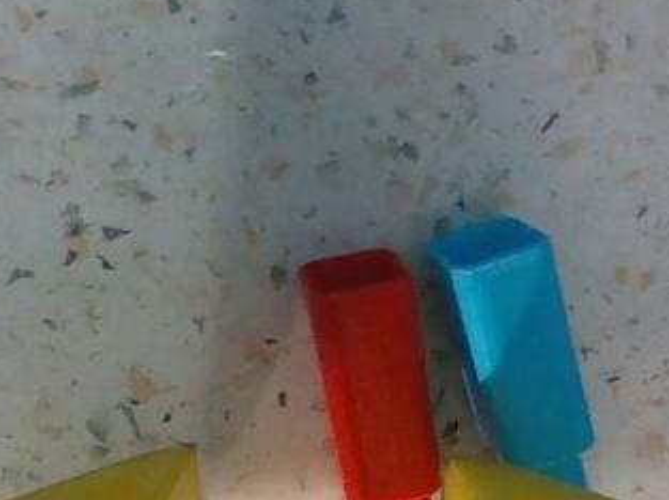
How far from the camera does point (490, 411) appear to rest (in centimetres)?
8.8

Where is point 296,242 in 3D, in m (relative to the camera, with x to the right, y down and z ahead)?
(-0.004, -0.001, 0.092)

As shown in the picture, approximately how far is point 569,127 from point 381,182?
0.073 ft

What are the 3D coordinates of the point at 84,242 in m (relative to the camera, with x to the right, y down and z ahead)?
(-0.027, -0.001, 0.088)

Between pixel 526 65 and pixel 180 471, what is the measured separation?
57 mm

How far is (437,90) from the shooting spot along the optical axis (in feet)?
0.297

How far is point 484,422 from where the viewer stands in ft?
0.303

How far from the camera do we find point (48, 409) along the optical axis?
92 millimetres

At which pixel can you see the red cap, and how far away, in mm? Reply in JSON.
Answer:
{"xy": [368, 379], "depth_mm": 85}

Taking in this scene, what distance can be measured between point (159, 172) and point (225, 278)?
14 mm

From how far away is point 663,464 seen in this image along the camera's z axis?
106 millimetres

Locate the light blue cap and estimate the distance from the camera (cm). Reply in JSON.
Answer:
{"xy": [511, 334], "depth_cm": 8.5}

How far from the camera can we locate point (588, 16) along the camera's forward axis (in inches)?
3.58

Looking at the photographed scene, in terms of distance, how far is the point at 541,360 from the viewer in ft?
0.284

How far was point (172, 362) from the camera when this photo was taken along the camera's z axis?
3.67 inches

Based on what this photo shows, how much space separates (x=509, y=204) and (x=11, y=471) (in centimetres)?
6.3
